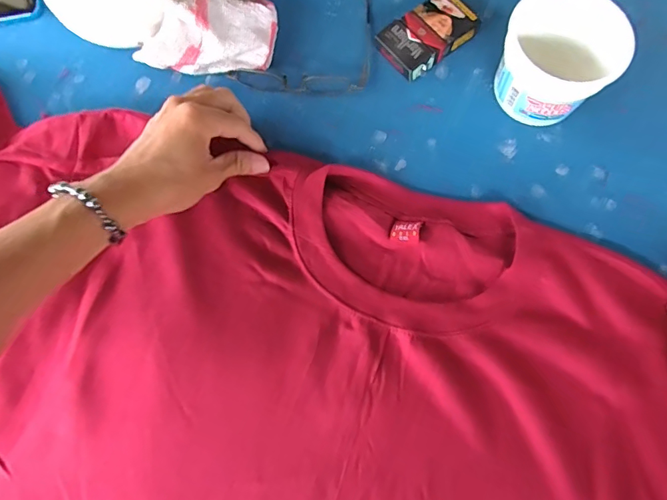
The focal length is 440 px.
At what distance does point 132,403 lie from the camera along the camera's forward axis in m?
0.35

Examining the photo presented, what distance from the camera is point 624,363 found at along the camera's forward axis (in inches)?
13.19

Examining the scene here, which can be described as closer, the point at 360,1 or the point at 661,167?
the point at 661,167

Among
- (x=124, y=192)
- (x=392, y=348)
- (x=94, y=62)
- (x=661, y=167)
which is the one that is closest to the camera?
(x=124, y=192)

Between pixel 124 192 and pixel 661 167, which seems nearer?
pixel 124 192

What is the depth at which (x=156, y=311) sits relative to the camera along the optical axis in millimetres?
365

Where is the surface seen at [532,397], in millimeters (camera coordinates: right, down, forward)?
(152, 113, 332)

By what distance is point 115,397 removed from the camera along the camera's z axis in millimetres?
348

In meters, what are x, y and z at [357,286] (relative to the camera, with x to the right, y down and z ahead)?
(0.021, 0.030, 0.363)

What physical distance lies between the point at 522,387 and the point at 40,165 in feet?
1.40

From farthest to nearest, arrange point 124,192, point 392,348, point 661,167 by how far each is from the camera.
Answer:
point 661,167 > point 392,348 > point 124,192

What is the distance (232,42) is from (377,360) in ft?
0.98

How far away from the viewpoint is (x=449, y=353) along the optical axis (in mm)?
341

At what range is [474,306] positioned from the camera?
349mm

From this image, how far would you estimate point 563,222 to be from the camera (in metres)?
0.37

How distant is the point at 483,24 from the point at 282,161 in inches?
9.68

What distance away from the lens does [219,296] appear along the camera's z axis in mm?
365

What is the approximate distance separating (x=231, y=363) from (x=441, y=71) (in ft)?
1.06

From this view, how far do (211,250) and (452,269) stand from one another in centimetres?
20.1

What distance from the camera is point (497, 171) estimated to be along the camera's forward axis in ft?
1.26

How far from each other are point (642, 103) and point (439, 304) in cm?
27.3

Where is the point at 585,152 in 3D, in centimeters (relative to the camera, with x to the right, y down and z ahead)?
(22.8, -8.8, 38.7)
